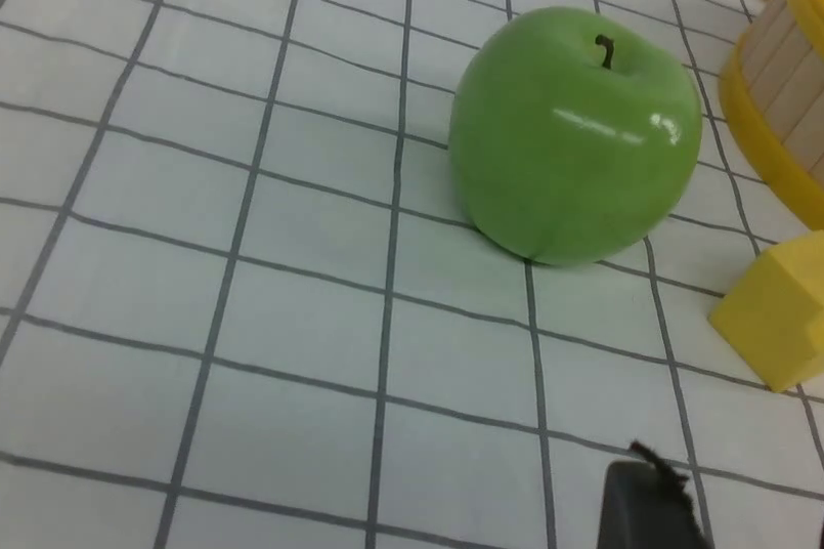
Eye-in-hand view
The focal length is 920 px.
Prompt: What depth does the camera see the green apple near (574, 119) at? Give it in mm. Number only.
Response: 264

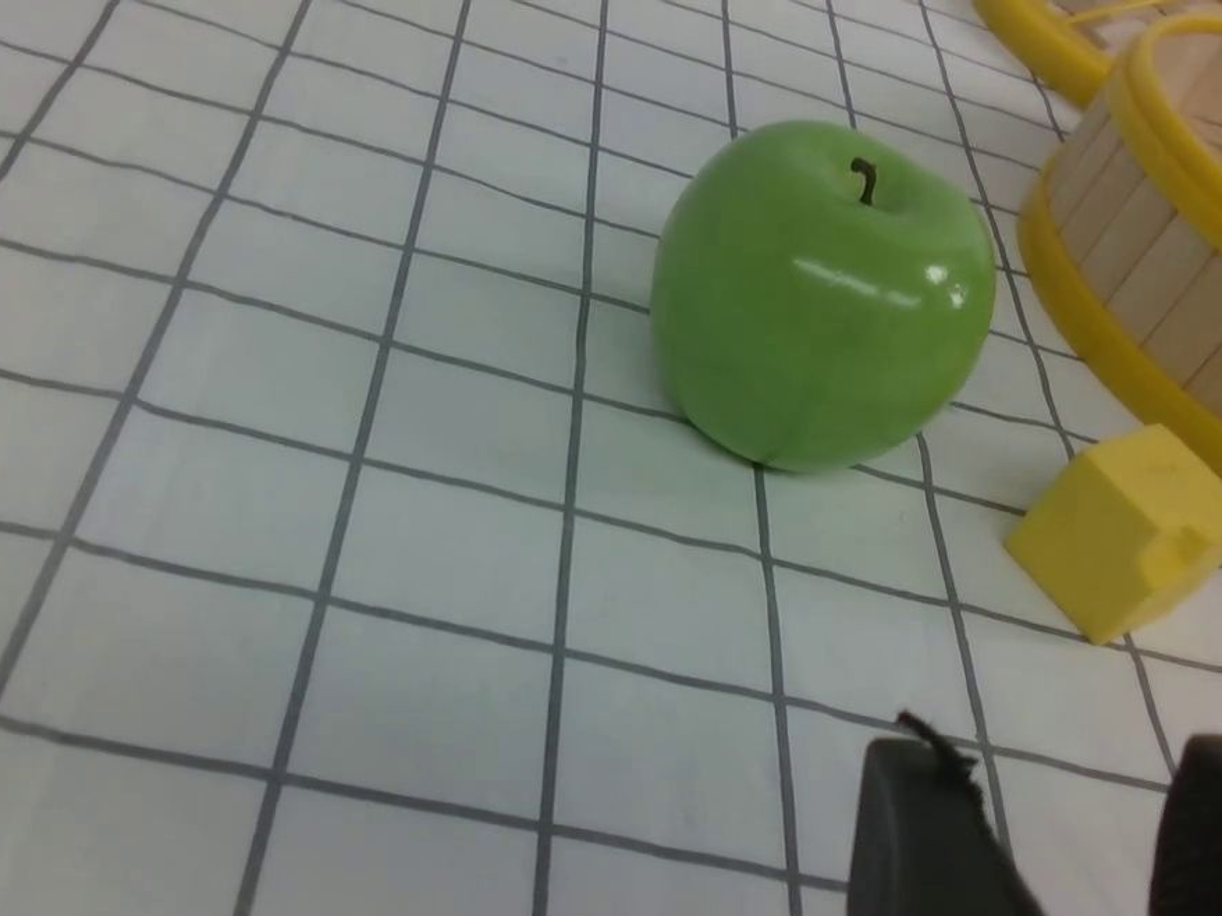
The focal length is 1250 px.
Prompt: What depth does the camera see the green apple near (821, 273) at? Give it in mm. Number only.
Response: 263

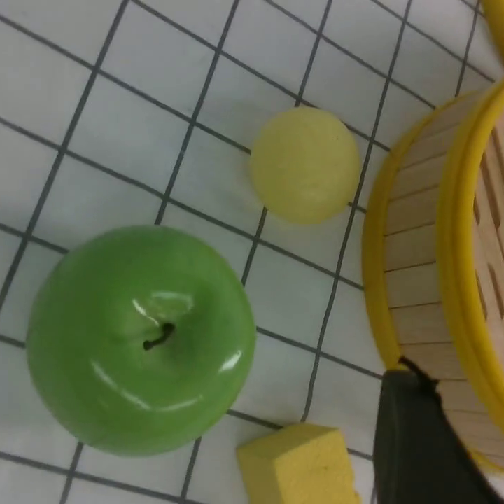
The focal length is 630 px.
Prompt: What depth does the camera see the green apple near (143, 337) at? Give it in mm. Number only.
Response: 197

